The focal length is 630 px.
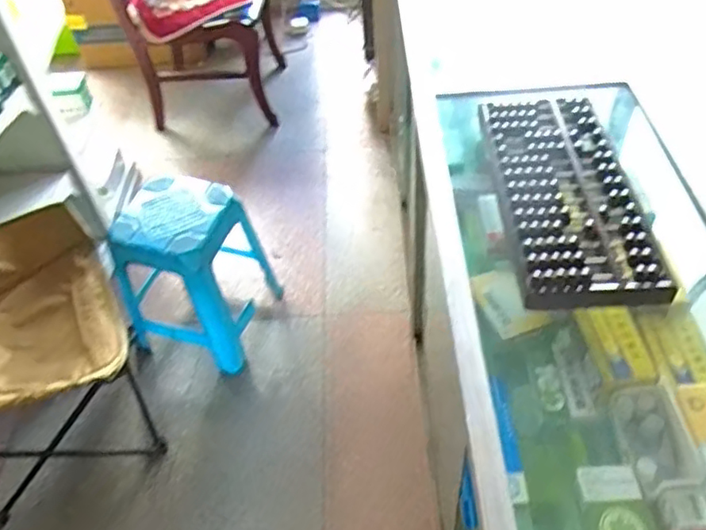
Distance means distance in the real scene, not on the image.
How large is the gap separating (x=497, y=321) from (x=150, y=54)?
187.8 centimetres

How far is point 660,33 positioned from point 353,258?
120.0 cm

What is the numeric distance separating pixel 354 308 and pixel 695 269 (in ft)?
2.806

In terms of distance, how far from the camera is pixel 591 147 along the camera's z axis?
914 millimetres

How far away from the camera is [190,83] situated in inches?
95.40

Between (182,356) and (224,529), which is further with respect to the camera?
(182,356)

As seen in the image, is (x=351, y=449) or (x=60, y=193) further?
(x=60, y=193)

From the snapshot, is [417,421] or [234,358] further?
[234,358]

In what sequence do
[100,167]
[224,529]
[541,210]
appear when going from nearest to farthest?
[541,210]
[224,529]
[100,167]

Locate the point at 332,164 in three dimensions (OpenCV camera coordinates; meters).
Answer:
(-0.073, -0.364, 2.273)

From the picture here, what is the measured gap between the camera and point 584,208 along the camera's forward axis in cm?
83.4

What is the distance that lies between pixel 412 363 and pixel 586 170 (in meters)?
0.830

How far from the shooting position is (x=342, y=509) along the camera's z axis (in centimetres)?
139.6

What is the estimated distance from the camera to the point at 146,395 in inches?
63.88

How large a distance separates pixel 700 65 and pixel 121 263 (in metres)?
1.855

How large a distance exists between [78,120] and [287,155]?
0.719m

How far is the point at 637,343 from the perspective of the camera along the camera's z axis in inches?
35.10

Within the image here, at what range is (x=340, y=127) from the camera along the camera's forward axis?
7.927 feet

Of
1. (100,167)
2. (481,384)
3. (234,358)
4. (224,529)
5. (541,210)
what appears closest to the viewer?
(481,384)

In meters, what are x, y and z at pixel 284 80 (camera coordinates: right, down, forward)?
(-0.292, -0.786, 2.667)

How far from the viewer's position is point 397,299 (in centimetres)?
177.5

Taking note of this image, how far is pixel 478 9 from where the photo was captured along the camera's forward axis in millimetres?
1658

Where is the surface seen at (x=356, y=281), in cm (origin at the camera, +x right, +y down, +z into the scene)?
(1.1, 4.8, 185.9)
